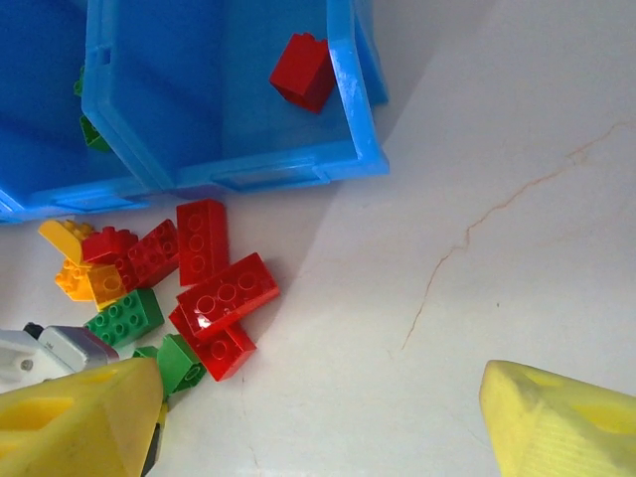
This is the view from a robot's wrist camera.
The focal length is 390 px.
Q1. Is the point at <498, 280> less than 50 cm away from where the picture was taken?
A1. Yep.

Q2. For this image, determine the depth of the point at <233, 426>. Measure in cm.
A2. About 29 cm.

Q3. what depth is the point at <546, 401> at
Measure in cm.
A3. About 7 cm.

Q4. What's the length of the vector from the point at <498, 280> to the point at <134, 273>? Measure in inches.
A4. About 11 in.

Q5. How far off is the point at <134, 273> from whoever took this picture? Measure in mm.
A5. About 316 mm.

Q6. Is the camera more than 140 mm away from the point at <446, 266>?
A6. Yep.

